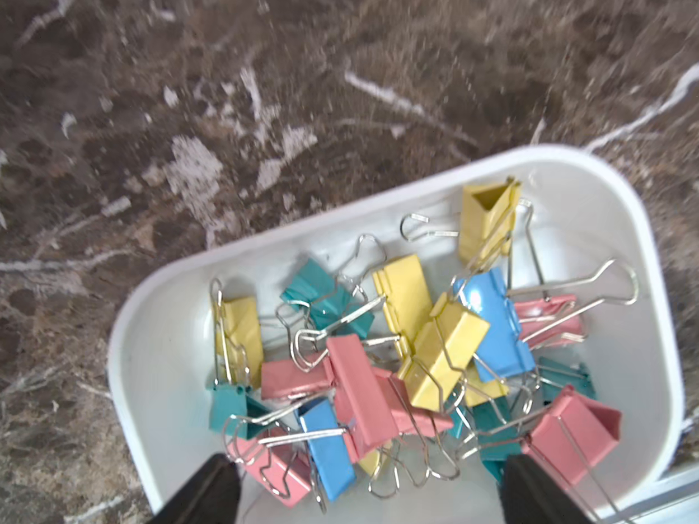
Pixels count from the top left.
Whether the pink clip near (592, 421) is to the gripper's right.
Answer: Yes
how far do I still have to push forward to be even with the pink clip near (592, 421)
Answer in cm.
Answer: 5.7 cm
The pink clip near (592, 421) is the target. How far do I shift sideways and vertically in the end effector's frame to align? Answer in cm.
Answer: Right 9.9 cm, then down 4.7 cm
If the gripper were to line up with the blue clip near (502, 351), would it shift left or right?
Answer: Right
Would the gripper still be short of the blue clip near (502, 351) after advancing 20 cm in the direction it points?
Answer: No
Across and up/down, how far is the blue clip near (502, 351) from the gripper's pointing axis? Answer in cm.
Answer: Right 6.7 cm, then down 3.5 cm
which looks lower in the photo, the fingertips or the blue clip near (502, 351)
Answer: The fingertips
